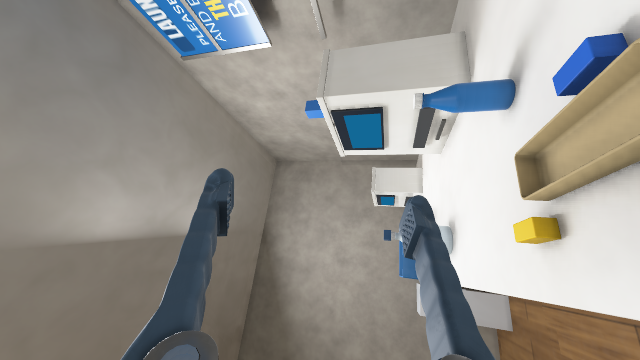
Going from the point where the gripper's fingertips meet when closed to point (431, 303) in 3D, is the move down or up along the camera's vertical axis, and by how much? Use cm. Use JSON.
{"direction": "down", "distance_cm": 3.9}

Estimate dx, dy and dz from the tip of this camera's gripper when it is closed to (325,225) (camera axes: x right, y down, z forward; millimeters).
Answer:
(80, 647, 3233)

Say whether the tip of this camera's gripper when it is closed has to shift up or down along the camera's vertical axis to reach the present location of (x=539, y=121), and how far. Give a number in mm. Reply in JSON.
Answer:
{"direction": "up", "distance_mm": 109}

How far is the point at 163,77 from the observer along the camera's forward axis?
201.3 centimetres

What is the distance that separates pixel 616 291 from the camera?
0.244 m

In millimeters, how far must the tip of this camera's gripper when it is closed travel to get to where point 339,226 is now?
3252

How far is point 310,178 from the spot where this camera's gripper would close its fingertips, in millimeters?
3576

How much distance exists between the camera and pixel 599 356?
1.288 m

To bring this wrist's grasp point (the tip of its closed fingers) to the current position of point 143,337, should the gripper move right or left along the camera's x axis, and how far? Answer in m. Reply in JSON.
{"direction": "left", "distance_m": 0.048}

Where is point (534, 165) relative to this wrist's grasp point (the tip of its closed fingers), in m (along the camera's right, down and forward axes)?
(0.336, -0.038, 0.192)

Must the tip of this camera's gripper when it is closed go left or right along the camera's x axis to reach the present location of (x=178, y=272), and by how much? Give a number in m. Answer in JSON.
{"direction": "left", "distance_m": 0.051}

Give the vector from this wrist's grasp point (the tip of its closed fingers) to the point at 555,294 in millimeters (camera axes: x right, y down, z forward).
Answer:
(334, 147, 157)

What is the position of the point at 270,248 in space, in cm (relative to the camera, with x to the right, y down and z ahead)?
(-74.1, 102.5, 350.6)

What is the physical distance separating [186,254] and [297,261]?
11.279 feet

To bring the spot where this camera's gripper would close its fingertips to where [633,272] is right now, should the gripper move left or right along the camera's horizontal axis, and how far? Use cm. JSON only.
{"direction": "right", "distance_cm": 30.4}

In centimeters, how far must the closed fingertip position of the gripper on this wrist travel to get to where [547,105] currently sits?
41.2

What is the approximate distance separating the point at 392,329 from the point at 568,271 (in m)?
2.984

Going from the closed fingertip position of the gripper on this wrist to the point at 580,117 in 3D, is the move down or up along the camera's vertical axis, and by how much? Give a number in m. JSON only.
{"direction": "up", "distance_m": 0.090}

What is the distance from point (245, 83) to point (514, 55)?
7.458ft

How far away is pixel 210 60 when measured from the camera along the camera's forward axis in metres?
2.082
